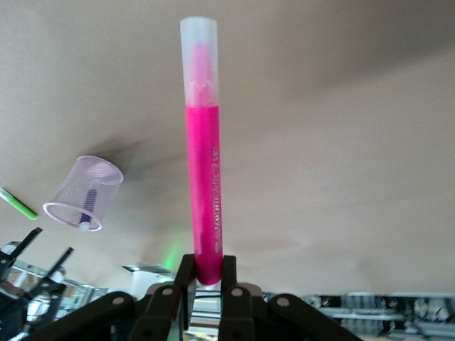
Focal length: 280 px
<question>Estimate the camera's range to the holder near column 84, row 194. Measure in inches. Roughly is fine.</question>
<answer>16</answer>
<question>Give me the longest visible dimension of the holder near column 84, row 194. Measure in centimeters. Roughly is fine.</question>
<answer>13</answer>
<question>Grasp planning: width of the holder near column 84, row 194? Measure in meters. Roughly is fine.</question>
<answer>0.08</answer>
